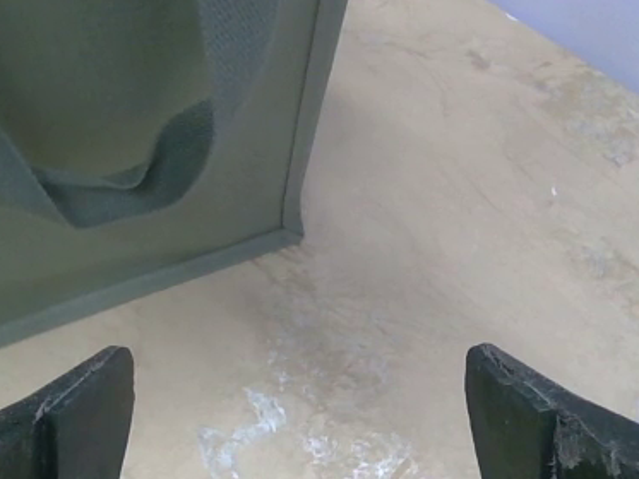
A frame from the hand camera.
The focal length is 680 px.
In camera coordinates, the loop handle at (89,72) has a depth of 25.5 cm.
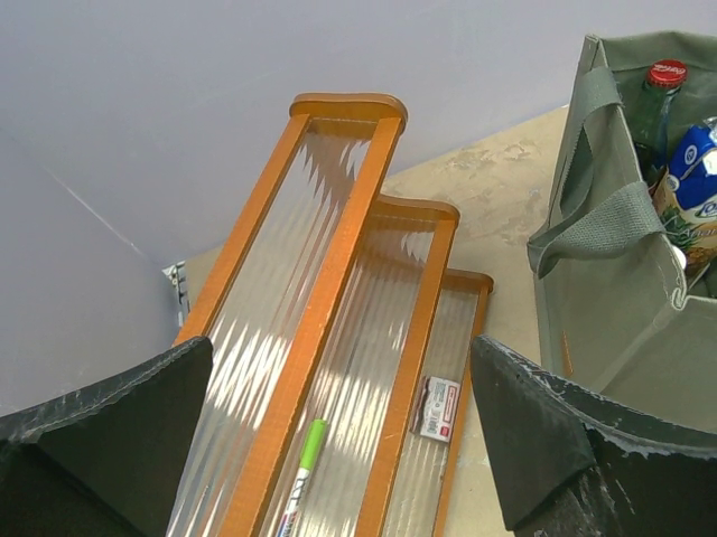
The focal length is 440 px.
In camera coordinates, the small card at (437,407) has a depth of 50.4 cm.
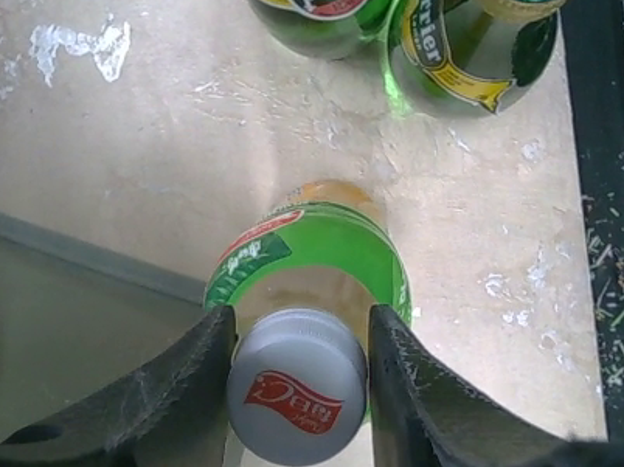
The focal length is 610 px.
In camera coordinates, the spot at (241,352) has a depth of 12.5 cm.
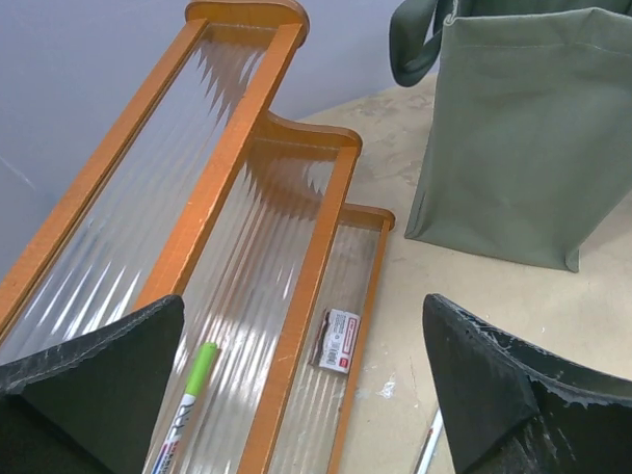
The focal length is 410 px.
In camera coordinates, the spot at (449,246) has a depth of 52.5 cm.
